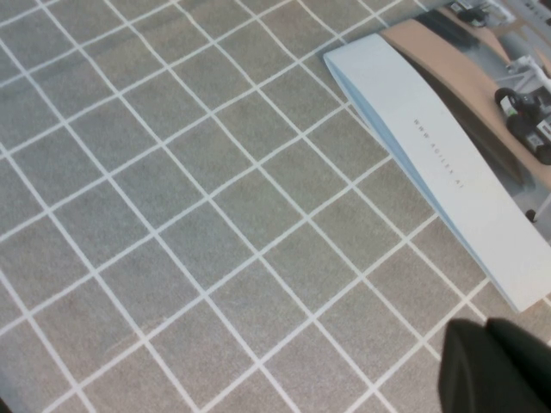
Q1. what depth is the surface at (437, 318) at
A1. ~0.30 m.

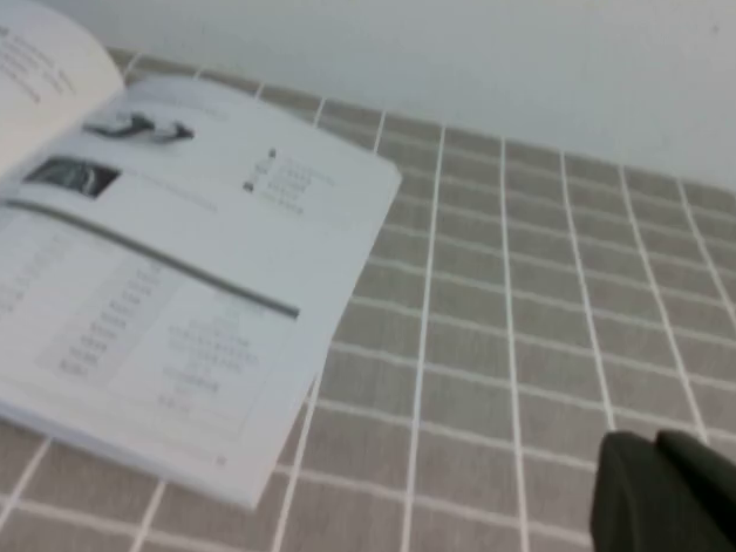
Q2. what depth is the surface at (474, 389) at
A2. ~0.31 m.

